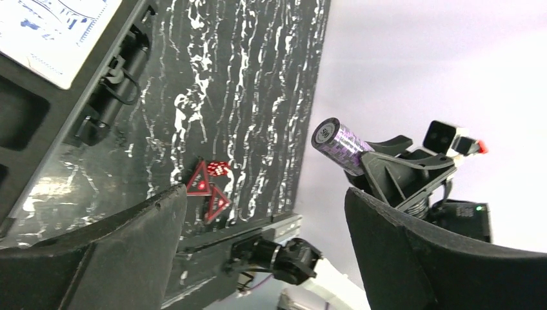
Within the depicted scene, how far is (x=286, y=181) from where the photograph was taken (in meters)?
0.767

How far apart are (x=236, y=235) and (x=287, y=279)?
136 mm

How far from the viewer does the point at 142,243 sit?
97mm

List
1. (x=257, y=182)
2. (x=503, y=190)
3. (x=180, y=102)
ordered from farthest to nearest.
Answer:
(x=503, y=190) → (x=257, y=182) → (x=180, y=102)

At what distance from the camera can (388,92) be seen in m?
0.796

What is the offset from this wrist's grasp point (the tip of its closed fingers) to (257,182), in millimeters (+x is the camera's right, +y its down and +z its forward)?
(-23, 37, 468)

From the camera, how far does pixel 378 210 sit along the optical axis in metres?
0.105

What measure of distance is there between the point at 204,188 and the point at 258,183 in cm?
19.2

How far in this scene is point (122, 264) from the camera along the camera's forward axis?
0.085m

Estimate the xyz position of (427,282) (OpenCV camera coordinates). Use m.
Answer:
(0.041, 0.032, 0.071)

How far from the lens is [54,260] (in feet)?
0.189

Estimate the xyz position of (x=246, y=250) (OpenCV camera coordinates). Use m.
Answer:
(-0.047, 0.199, 0.601)

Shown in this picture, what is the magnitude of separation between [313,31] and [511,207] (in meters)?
0.665

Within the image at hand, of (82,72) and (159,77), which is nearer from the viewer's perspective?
(82,72)

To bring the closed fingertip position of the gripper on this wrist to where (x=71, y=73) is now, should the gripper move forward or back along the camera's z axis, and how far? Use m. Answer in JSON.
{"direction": "forward", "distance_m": 0.055}

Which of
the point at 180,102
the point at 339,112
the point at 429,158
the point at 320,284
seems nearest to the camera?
the point at 429,158

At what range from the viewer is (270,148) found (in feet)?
2.139

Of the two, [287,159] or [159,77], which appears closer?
[159,77]

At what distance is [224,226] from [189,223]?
0.343 ft

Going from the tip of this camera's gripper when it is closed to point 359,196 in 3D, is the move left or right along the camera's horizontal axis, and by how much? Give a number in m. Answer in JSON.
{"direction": "right", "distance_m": 0.043}

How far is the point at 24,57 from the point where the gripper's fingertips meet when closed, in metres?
0.179

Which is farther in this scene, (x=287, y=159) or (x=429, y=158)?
(x=287, y=159)

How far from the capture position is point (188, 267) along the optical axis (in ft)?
1.502

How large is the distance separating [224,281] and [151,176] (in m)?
0.308

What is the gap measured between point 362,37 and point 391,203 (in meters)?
0.672

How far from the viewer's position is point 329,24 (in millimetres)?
882

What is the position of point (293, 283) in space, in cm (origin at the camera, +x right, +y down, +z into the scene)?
(5.1, 25.1, 55.5)
